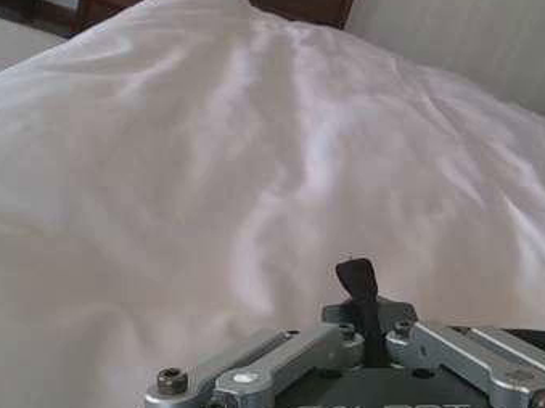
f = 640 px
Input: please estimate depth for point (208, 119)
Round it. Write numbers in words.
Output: Fifty-four centimetres
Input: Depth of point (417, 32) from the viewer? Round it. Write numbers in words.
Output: Three hundred thirty-one centimetres
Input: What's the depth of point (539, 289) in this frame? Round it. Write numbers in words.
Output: Forty-seven centimetres
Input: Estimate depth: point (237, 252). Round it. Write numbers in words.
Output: Thirty-eight centimetres
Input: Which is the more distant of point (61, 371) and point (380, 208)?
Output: Point (380, 208)
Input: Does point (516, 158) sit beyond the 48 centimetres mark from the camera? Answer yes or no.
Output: Yes
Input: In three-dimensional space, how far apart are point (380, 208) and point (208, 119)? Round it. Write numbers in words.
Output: Sixteen centimetres
